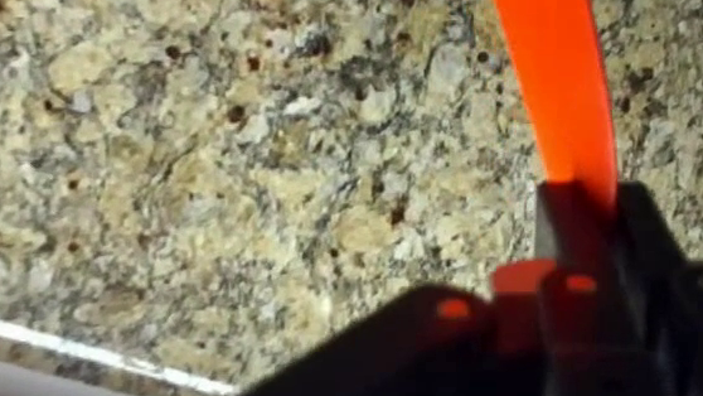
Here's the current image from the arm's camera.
In this picture, how far from the camera is the point at (37, 196) (centimetres)? 35.1 cm, roughly.
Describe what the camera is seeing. The view shows a speckled stone surface in tan, grey and dark brown, with a bright edge at the lower left. On the right, a dark gripper with red-orange parts is next to a smooth, bright orange strip that runs up out of the frame.
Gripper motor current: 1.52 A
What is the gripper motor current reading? The gripper motor current is 1.52 A.
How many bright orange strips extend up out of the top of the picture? Just one.
What's the depth of the point at (324, 64) in this frame (centimetres)? That's 36.5 cm.
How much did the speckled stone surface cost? I can't tell its price from the photo.
Depth estimate for the point at (265, 136), please. Answer in centimetres. 36.7 cm.
What's the camera depth reading for the point at pixel (114, 3) (centimetres)? The point at pixel (114, 3) sits about 33.9 cm away.
